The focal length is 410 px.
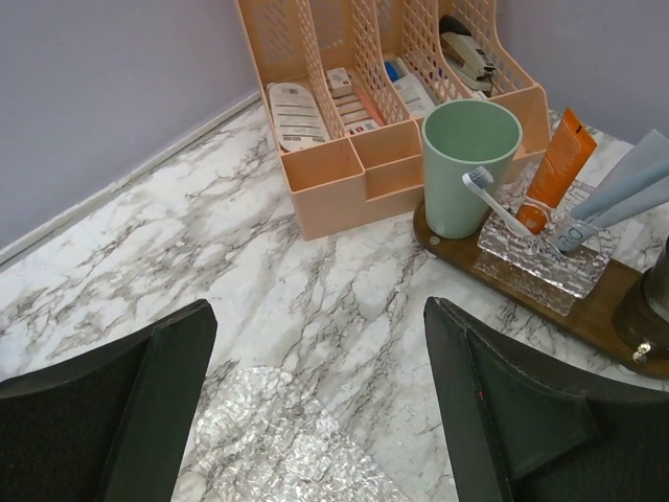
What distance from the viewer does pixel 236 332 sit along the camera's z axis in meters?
0.445

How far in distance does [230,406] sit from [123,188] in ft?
1.218

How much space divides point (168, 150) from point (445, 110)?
0.433m

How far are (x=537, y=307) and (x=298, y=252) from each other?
0.879 ft

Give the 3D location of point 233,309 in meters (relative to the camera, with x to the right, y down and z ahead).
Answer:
(-0.118, 0.059, 0.462)

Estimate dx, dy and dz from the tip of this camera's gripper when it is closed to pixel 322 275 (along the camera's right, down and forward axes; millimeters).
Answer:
(-11, 3, 325)

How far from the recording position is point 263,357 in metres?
0.426

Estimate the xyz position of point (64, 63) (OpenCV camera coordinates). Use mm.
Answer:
(-327, -230, 483)

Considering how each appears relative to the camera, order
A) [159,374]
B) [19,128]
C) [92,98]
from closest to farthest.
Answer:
[159,374] < [19,128] < [92,98]

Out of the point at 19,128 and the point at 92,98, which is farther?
the point at 92,98

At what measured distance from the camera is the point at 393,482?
0.351 m

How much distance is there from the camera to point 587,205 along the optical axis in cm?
34.2

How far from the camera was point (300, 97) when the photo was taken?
0.629 metres

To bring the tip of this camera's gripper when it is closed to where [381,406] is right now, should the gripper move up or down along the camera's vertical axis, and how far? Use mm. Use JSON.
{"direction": "down", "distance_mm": 123}

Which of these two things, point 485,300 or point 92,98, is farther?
point 92,98

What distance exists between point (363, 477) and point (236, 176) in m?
0.414

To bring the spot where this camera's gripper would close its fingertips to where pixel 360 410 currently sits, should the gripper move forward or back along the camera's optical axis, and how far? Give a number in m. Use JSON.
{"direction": "forward", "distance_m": 0.238}

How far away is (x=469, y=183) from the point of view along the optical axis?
30.2 centimetres

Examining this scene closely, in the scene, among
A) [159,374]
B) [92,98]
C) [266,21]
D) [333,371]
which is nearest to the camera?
[159,374]

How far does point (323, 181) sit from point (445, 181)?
0.599 ft

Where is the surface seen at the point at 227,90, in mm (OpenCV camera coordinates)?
(-180, -268, 659)

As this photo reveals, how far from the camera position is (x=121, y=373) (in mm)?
85

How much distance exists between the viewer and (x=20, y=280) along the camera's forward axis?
1.686ft

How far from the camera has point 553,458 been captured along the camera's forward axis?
63mm

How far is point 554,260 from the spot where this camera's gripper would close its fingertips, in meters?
0.270

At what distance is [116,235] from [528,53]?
2.129 feet

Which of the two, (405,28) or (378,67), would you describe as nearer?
(378,67)
